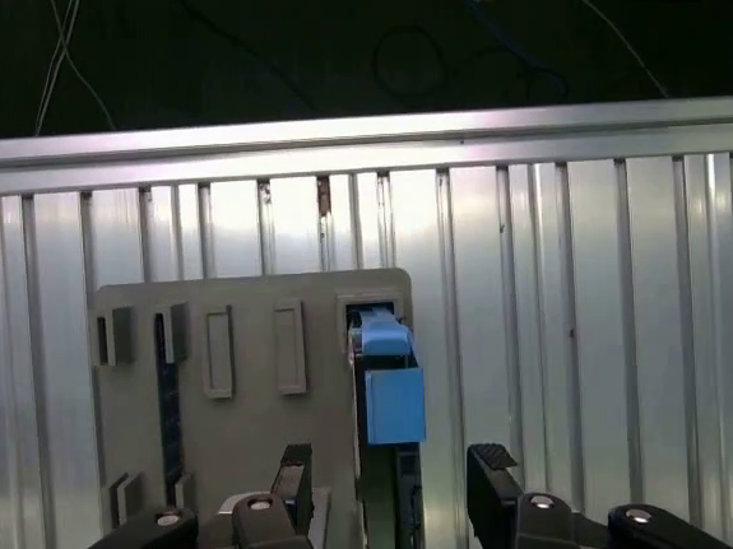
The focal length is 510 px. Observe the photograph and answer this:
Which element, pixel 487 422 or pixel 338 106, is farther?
pixel 338 106

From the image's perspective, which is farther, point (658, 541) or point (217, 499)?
point (217, 499)

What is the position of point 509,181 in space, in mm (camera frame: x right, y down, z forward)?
(95, -62, 337)

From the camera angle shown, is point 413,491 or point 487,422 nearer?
point 413,491

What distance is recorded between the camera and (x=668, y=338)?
0.340 m

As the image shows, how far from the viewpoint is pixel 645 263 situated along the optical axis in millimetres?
339

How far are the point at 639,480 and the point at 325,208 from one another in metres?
0.280

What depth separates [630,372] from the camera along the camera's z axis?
1.117 feet

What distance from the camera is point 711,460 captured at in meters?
0.341

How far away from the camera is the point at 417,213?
337mm

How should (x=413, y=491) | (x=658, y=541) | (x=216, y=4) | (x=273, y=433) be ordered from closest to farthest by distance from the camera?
(x=658, y=541) < (x=413, y=491) < (x=273, y=433) < (x=216, y=4)

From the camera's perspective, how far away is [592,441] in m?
0.340

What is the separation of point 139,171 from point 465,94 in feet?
3.201

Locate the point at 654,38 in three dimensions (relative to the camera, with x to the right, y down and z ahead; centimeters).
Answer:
(66.9, -54.8, 116.6)

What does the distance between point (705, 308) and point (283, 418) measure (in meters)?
0.290

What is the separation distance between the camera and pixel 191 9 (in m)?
1.152

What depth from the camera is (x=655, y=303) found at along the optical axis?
0.340m

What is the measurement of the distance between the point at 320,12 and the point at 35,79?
0.684 meters

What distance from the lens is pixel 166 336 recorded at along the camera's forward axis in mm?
305

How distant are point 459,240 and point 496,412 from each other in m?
0.118

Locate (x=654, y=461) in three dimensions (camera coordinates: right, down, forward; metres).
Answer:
(0.193, 0.126, 0.341)

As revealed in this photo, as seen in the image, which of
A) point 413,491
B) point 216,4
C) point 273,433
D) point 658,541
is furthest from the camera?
point 216,4

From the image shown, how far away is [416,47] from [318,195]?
0.955 metres
